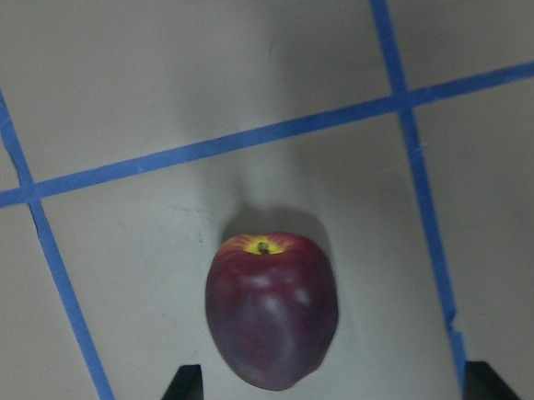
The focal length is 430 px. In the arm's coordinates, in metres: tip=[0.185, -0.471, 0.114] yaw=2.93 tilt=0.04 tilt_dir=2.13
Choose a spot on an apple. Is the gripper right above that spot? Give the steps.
Apple: at (272, 311)
Going straight down, the gripper lands at: (317, 306)
Offset right in the picture ≈ -0.024 m
Offset up in the picture ≈ -0.001 m
Picture right, in the arm's axes = (cos(yaw), sin(yaw)) = (cos(2.93), sin(2.93)) = (-0.978, 0.210)
Picture up, in the arm's axes = (-sin(yaw), cos(yaw)) = (-0.210, -0.978)
Move = offset right * picture right + offset up * picture up = -0.024 * (-0.978, 0.210) + (-0.001) * (-0.210, -0.978) = (0.024, -0.004) m
Goal = tip + move = (0.185, -0.471) + (0.024, -0.004) = (0.209, -0.475) m
Distance to move = sqrt(0.024^2 + (-0.004)^2) = 0.024 m
Lined up (within 0.02 m)? 0.024 >= 0.02, so no
